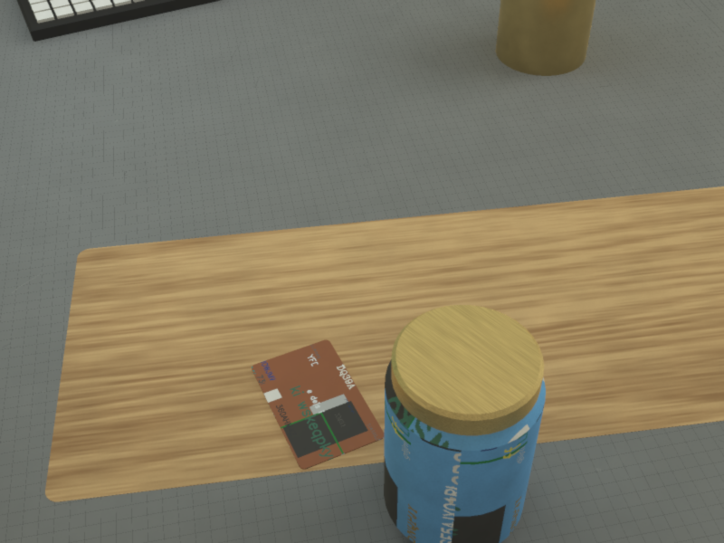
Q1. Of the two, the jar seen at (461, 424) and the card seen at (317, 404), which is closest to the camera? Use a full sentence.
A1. From the camera's viewpoint, the closer of the jar seen at (461, 424) and the card seen at (317, 404) is the jar.

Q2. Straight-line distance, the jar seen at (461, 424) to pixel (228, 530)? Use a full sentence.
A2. The direct distance between the jar seen at (461, 424) and pixel (228, 530) works out to 16.5 centimeters.

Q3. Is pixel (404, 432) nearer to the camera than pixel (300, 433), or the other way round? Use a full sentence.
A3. In this photo, of pixel (300, 433) and pixel (404, 432), the one closer to the camera is pixel (404, 432).

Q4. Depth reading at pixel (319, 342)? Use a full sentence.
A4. In camera coordinates, pixel (319, 342) has a depth of 58.3 centimeters.

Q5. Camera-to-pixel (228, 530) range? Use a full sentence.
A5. Pixel (228, 530) is at a depth of 48.7 centimeters.

